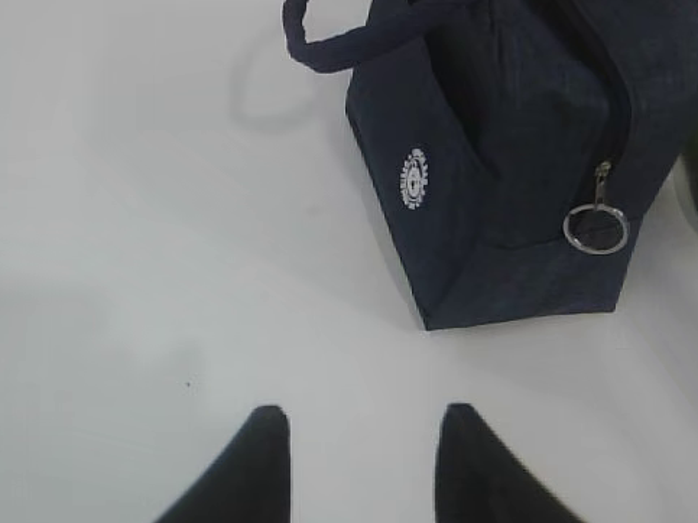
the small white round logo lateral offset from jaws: Right: 3.2 cm.
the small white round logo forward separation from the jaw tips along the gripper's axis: 28.5 cm.
